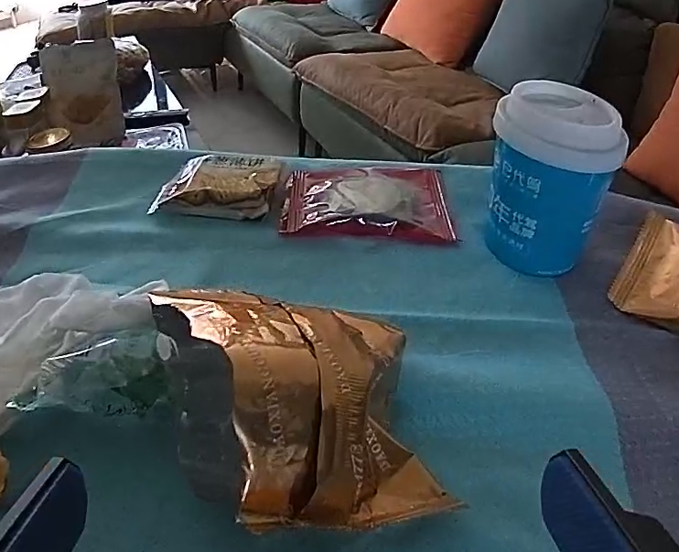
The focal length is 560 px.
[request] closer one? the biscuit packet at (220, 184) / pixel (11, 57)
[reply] The biscuit packet at (220, 184) is closest.
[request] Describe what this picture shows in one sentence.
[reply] A table covered with a teal and grey-purple cloth holds snack packets, wrappers and a paper cup, with two dark gripper tips at the bottom and a sofa with cushions behind.
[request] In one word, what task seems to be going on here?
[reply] Tidying
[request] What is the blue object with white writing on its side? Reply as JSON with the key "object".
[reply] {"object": "disposable cup"}
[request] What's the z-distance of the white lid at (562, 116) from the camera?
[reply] It's roughly 21.8 cm from the lens.
